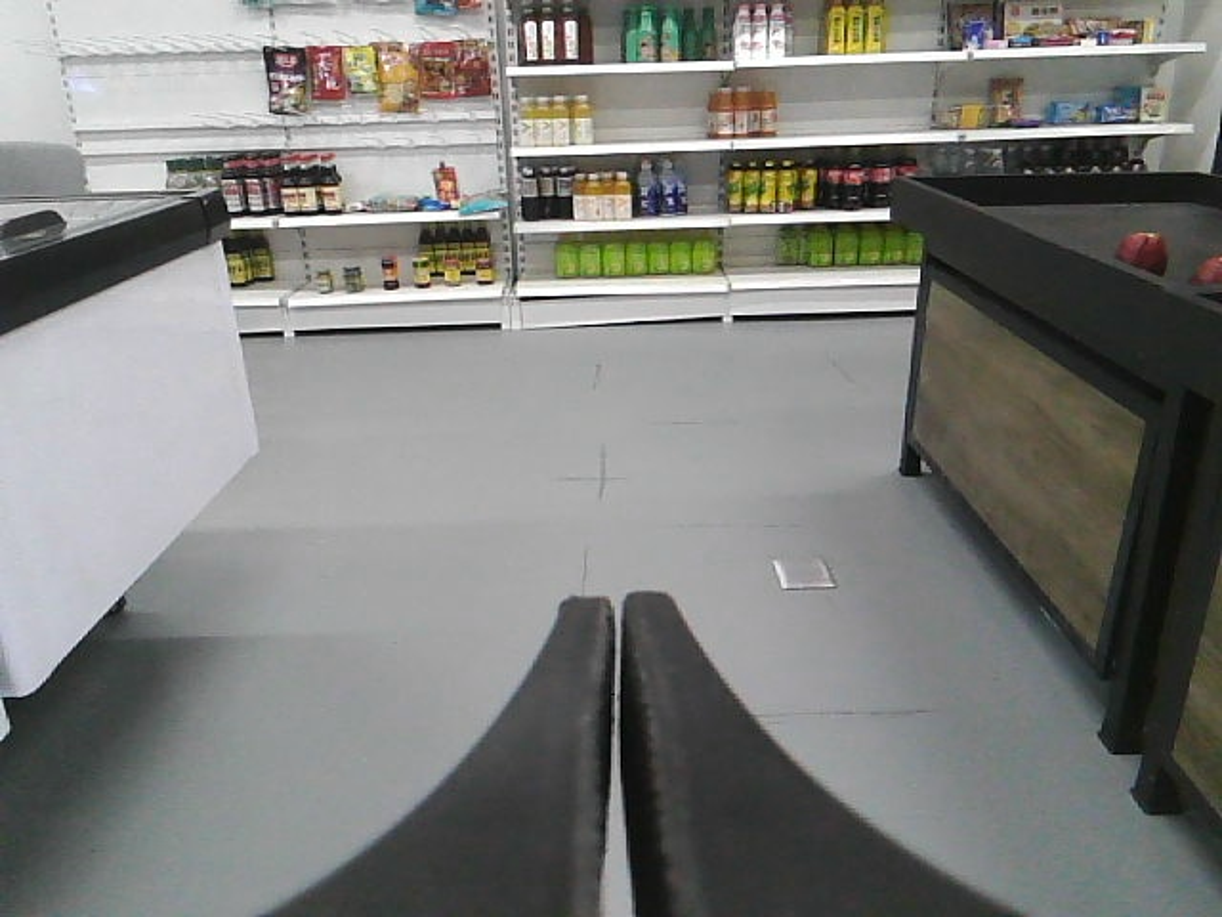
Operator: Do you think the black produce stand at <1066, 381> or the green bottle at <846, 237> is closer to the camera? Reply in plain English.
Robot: It looks like the black produce stand is nearer.
